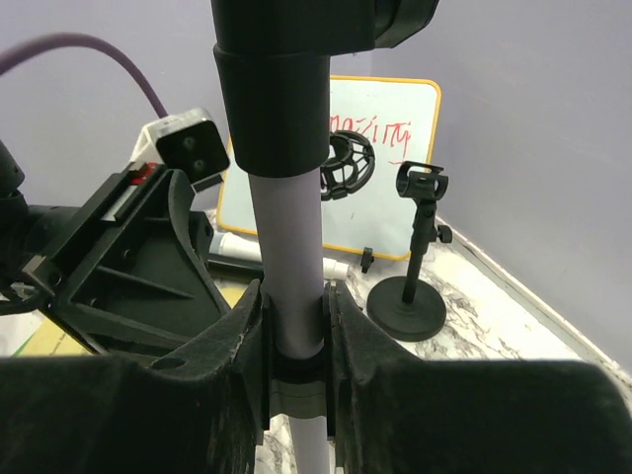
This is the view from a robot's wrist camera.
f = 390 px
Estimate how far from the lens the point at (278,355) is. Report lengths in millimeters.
It's roughly 130 mm from the lens.
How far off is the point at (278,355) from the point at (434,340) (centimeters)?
Roughly 43.5 cm in a straight line.
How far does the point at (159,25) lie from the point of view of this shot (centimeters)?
That's 59.3 cm.
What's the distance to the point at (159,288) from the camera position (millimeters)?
178 mm.
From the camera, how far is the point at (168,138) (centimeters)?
Roughly 25.1 cm from the viewpoint.
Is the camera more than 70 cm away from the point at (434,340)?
No
